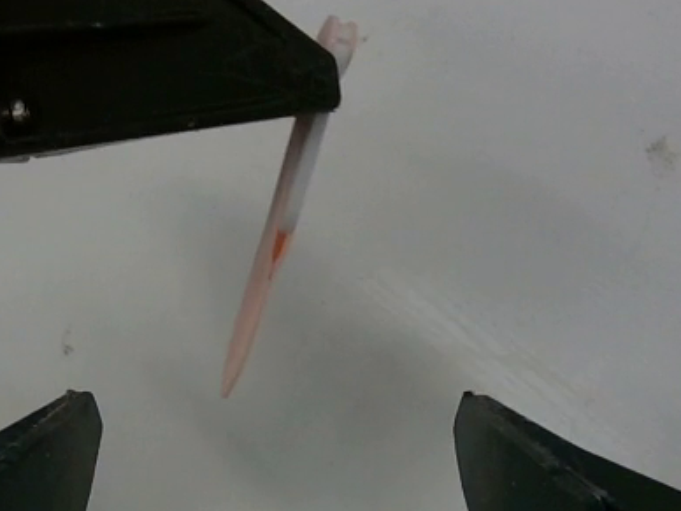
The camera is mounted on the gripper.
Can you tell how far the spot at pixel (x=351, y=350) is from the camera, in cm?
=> 36.8 cm.
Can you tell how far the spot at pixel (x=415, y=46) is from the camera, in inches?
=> 17.4 in.
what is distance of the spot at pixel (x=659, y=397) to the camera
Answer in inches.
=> 12.5 in.
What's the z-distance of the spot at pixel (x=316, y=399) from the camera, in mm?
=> 361 mm.
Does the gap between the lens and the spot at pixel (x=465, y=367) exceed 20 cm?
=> Yes.
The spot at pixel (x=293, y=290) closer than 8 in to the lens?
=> No.
